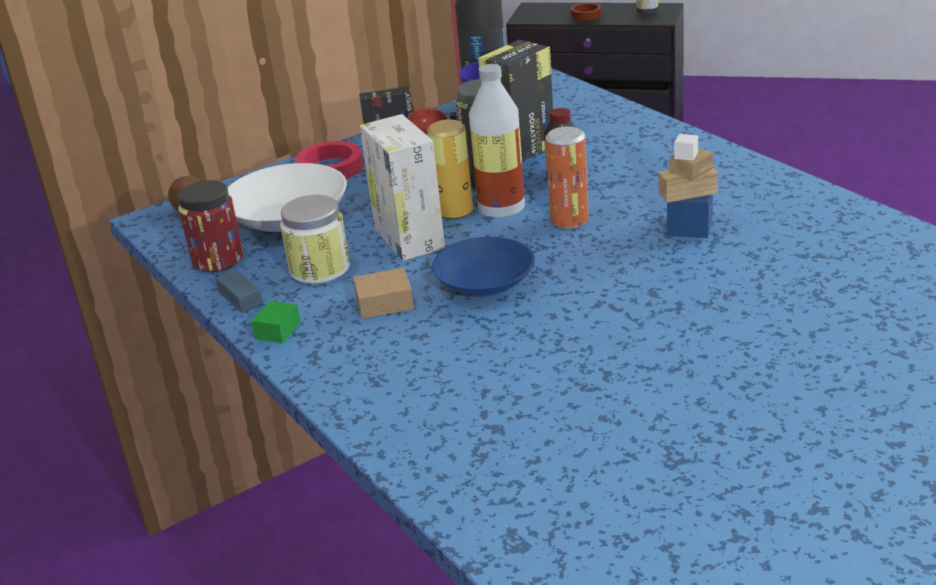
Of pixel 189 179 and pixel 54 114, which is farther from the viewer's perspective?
pixel 54 114

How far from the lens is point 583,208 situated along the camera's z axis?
1656 millimetres

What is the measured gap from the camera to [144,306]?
2298 mm

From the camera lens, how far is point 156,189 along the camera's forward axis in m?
2.218

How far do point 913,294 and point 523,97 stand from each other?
0.651m

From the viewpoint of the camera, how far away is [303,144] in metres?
2.356

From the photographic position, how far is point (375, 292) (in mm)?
1511

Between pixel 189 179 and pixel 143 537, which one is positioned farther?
pixel 143 537

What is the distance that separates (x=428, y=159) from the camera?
5.187 feet

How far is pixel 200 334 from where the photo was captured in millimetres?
2394

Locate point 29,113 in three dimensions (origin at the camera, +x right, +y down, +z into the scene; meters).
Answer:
(-0.735, -0.300, 2.031)

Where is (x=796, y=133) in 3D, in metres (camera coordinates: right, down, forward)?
(1.054, -0.510, 3.887)

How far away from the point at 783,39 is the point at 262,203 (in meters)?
2.890

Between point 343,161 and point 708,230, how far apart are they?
1.912 ft

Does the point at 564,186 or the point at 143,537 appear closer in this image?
the point at 564,186

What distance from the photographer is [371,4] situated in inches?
91.38

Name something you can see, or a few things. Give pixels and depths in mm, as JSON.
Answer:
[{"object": "box", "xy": [383, 292], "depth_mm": 1509}]

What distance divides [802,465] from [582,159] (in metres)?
0.568
